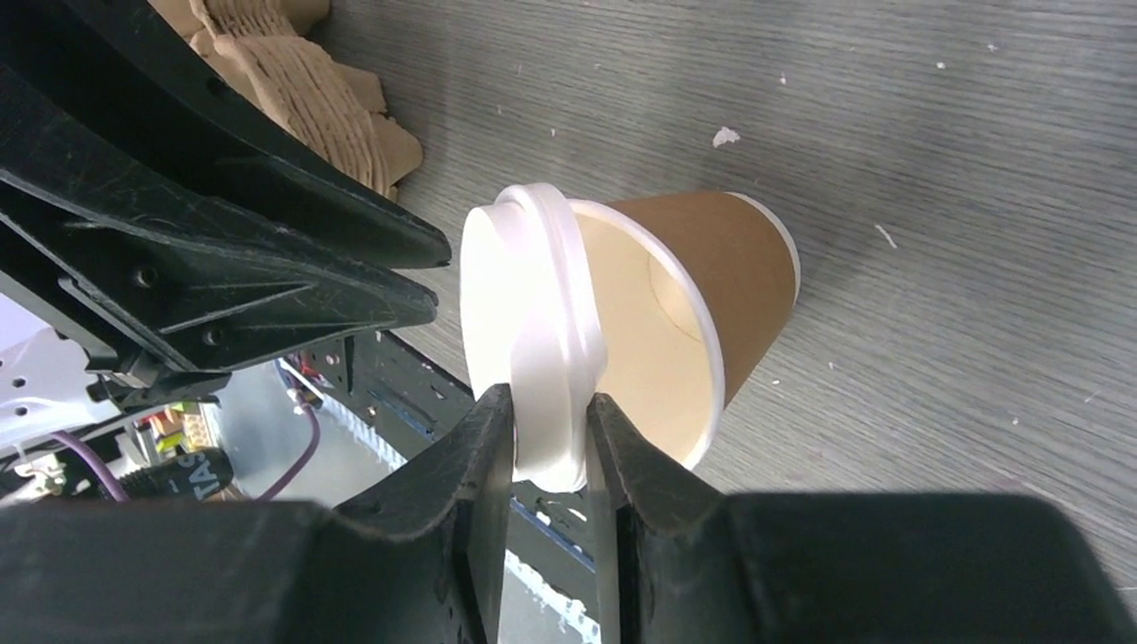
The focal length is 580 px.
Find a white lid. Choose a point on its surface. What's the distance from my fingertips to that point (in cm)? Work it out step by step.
Where the fingertips would meet: at (549, 400), depth: about 14.9 cm
White lid: at (531, 321), depth: about 12.6 cm
Ahead = object depth - fingertip depth = 12.6 - 14.9 = -2.3 cm
Right of the fingertips: about -0.3 cm
Down from the fingertips: about -2.0 cm
Total distance = sqrt(ahead^2 + right^2 + down^2) = sqrt((-2.3)^2 + (-0.3)^2 + (-2.0)^2) = 3.1 cm
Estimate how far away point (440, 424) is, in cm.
41.4
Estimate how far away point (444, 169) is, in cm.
31.8
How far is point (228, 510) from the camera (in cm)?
3.4
